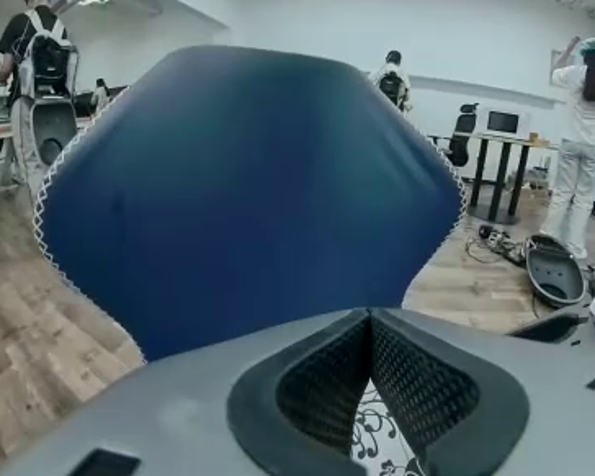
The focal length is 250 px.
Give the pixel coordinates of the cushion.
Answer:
(383,467)

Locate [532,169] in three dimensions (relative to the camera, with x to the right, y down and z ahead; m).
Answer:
(3.008, -0.778, 2.186)

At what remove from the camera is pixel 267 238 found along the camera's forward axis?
257 mm

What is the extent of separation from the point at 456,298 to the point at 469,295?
0.076m

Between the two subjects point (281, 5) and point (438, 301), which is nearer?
point (438, 301)

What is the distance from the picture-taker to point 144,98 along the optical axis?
208 millimetres

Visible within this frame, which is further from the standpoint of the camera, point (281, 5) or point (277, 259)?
point (281, 5)

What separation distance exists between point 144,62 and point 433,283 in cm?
529.6

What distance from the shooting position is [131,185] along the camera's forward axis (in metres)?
0.203

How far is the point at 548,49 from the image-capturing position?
4.901ft

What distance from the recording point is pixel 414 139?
26.1 cm

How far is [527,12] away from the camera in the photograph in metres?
1.378

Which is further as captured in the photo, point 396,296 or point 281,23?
point 281,23

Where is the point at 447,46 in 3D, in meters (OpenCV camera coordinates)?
(1.753, -2.339, 2.058)

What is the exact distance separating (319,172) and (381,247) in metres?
0.118

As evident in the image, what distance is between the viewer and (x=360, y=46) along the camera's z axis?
8.039ft

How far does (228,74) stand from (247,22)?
3.839 meters

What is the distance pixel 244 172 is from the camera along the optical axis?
0.789 ft
